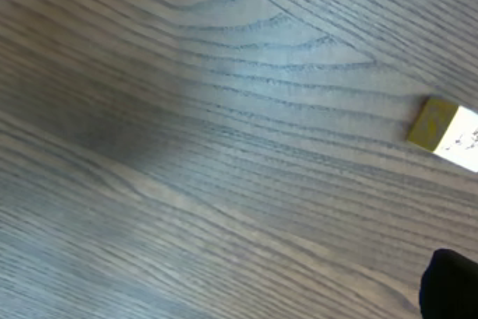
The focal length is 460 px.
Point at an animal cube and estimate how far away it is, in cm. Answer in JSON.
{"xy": [453, 132], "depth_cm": 25.0}
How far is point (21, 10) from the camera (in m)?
0.255
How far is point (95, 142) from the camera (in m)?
0.271
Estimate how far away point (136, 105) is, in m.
0.269
